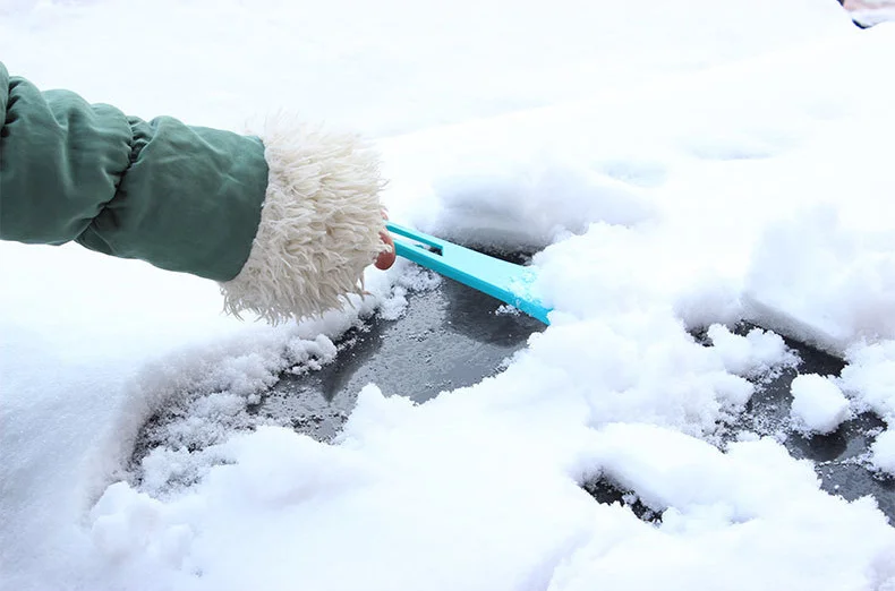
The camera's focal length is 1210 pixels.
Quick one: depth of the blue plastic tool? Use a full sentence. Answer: The distance between the camera and the blue plastic tool comes out to 112.2 cm.
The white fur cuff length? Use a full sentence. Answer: From one end to the other, the white fur cuff is roughly 15.5 cm.
